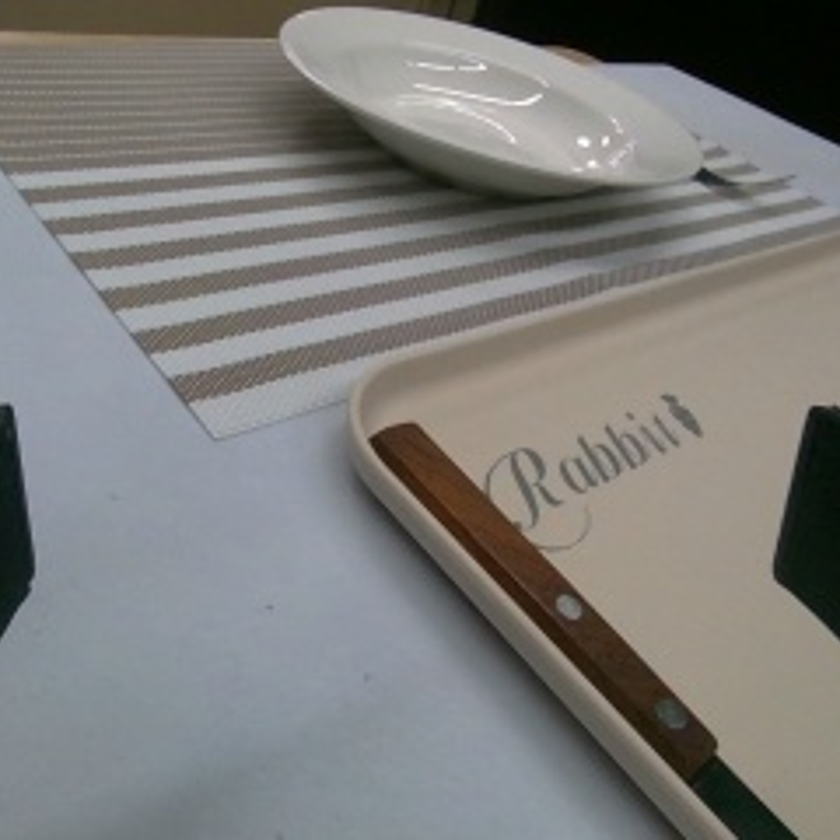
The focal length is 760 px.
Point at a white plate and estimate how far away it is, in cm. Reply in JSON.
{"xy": [509, 120], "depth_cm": 43.0}
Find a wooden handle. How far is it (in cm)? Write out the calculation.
Pixel: (586, 638)
Opposite edges: (387, 429), (703, 762)
Size in pixels = sqrt((703 - 387)^2 + (762 - 429)^2) = 459 px
Physical size: about 9.7 cm
Distance = focal length * physical size / size in pixels = 760 * 9.7 / 459 = 16.1 cm
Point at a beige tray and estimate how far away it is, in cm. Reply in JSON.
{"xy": [834, 323], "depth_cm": 32.9}
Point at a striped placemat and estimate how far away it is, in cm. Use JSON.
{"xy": [281, 260], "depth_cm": 27.2}
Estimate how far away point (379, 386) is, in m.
0.21
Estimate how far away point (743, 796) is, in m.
0.14
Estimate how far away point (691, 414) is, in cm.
25.1
